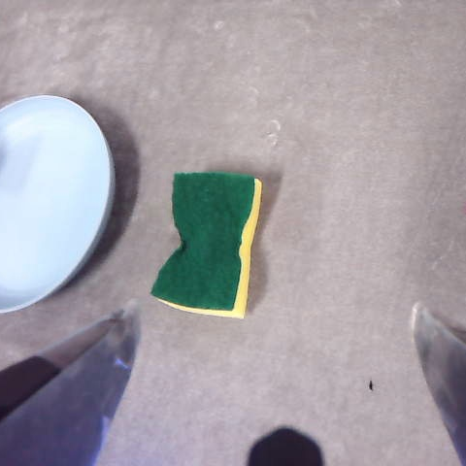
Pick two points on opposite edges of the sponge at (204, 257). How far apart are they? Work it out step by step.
Physical size ≈ 10.1 cm
Opposite edges: (197, 312), (216, 172)
Apparent size = sqrt((216 - 197)^2 + (312 - 172)^2) = 141 px
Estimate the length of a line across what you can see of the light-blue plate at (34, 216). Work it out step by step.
Physical size ≈ 19.1 cm
Opposite edges: (36, 96), (36, 301)
Apparent size = 301 - 96 = 205 px
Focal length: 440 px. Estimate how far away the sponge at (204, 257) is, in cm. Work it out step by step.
Depth = focal length * physical size / apparent size = 440 * 10.1 / 141 = 31.5 cm
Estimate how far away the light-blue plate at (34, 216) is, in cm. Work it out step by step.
Depth = focal length * physical size / apparent size = 440 * 19.1 / 205 = 41.0 cm
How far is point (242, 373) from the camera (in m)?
0.317
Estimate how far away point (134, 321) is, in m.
0.353
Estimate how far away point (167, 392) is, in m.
0.090
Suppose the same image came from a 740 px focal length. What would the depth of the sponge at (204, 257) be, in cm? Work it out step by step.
Depth = focal length * physical size / apparent size = 740 * 10.1 / 141 = 53.0 cm
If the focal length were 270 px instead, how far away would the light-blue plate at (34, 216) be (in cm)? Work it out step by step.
Depth = focal length * physical size / apparent size = 270 * 19.1 / 205 = 25.2 cm
